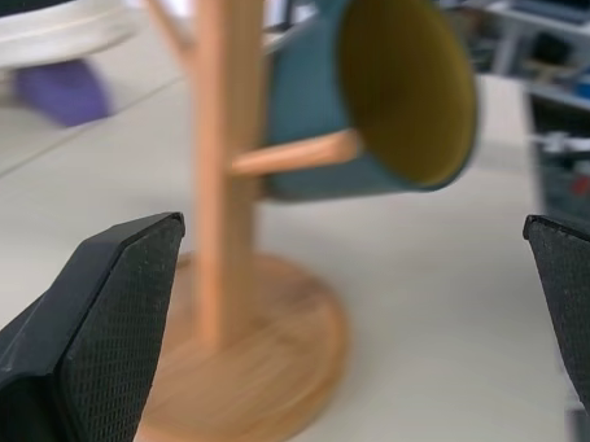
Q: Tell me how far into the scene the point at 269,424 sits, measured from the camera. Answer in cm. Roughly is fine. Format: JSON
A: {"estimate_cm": 22}
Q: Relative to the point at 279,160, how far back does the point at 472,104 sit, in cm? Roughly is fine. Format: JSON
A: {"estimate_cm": 3}
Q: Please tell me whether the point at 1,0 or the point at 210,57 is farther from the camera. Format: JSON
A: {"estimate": "point at 1,0"}
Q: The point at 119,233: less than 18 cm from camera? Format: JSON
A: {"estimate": true}
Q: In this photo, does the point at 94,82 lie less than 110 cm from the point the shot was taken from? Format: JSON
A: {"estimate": true}
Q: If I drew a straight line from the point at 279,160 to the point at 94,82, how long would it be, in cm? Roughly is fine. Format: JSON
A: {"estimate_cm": 34}
